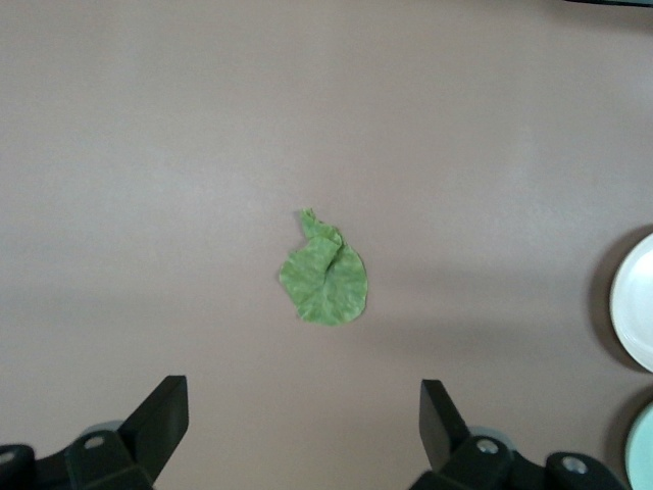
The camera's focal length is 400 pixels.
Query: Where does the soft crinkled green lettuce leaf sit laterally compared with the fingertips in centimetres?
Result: About 0.1 centimetres right, I think.
